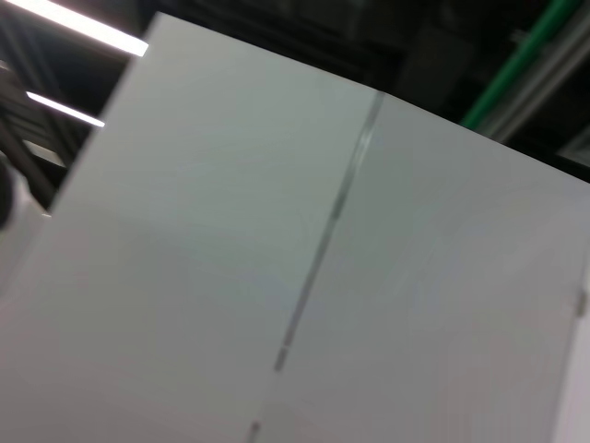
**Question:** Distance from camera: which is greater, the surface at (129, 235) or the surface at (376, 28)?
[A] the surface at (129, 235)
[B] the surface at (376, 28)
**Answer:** B

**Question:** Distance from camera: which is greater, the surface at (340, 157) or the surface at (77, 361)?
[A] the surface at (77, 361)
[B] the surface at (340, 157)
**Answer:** B

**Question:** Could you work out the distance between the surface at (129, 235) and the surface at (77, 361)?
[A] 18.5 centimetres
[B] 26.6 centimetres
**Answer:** A

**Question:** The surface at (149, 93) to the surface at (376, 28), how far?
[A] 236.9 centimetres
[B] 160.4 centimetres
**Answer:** A

